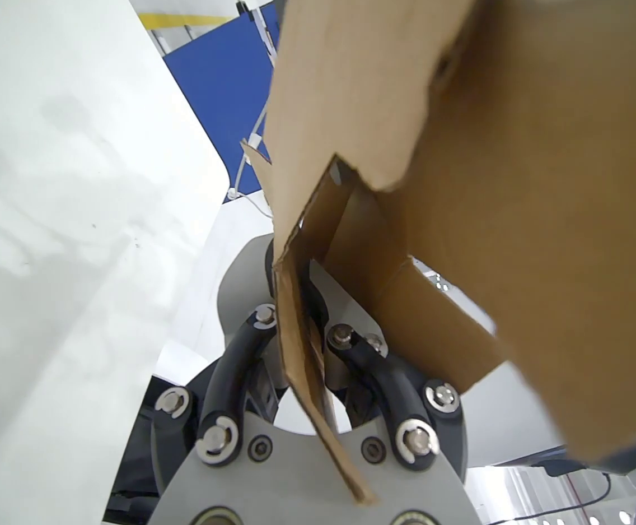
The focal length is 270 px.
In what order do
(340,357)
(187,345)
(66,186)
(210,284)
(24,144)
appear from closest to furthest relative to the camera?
1. (340,357)
2. (24,144)
3. (66,186)
4. (187,345)
5. (210,284)

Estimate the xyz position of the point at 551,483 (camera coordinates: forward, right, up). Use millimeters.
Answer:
(2727, 2645, -2497)

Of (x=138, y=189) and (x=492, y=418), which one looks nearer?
(x=492, y=418)

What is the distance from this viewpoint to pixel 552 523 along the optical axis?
246.7 cm

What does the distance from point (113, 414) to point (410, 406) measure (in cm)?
29.5

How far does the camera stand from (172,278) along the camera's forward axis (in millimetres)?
364

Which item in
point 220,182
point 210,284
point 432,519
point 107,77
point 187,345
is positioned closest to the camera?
point 432,519

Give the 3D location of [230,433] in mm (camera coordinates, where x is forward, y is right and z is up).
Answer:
(59, -20, -39)

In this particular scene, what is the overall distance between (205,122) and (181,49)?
254mm

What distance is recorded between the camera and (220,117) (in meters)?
1.056

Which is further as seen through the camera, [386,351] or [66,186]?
[66,186]

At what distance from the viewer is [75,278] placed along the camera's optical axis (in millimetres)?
241

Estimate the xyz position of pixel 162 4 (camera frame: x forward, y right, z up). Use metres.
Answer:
(1.946, -1.231, 2.047)

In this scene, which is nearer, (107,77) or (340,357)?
(340,357)

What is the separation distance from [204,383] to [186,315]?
4.620 ft

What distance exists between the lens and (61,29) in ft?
0.923

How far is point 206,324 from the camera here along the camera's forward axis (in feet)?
4.697

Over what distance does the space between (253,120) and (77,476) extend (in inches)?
45.25

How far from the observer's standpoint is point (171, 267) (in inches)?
14.49

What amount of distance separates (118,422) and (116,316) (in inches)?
4.03

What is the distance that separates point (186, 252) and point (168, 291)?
7.9 cm

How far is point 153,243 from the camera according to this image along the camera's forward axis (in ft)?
1.141

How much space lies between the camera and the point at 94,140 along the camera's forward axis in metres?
0.300
